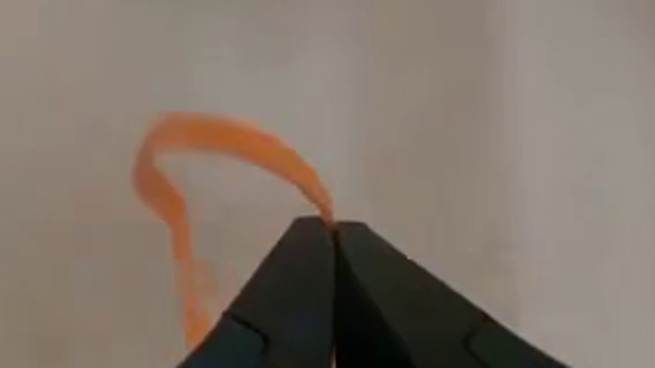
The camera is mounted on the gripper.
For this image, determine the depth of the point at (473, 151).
8.8 in.
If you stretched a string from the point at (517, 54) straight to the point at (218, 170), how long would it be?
3.8 in.
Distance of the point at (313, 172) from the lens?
8.3 in.
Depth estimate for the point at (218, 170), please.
8.0 in.
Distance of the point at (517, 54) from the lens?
8.9 in.
